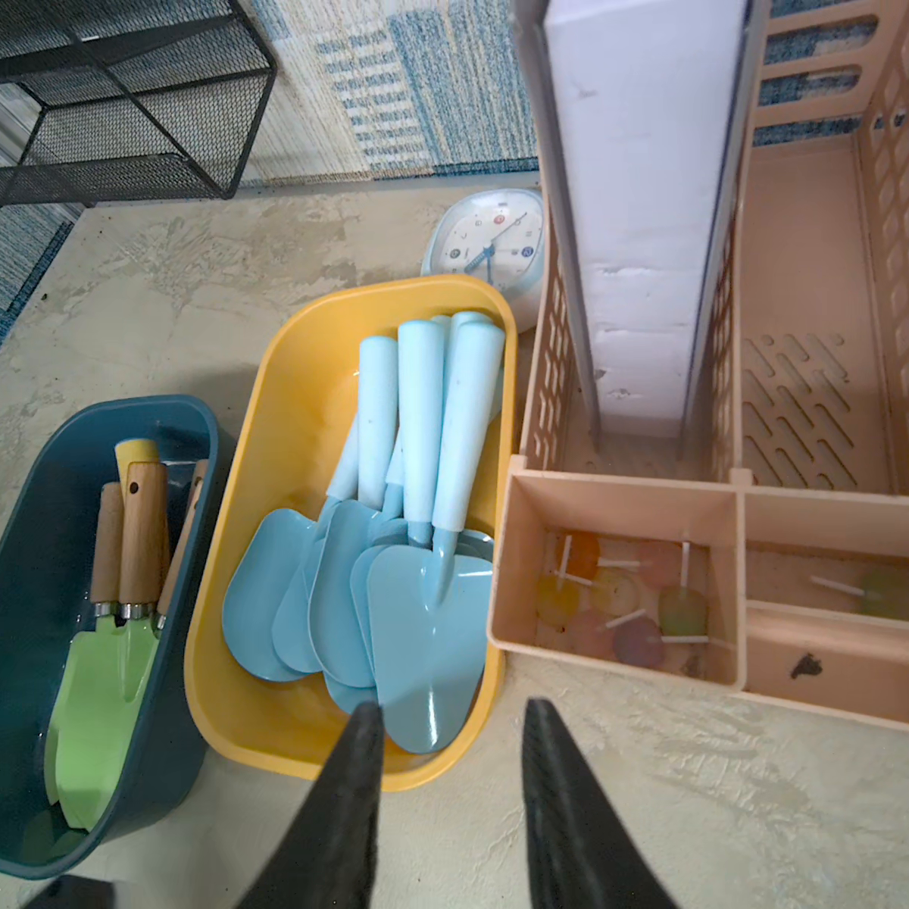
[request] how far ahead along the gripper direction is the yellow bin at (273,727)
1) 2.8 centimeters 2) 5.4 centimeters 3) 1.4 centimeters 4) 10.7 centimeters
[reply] 4
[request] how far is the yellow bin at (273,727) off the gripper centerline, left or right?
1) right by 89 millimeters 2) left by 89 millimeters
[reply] 2
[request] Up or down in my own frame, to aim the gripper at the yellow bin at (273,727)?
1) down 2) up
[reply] 1
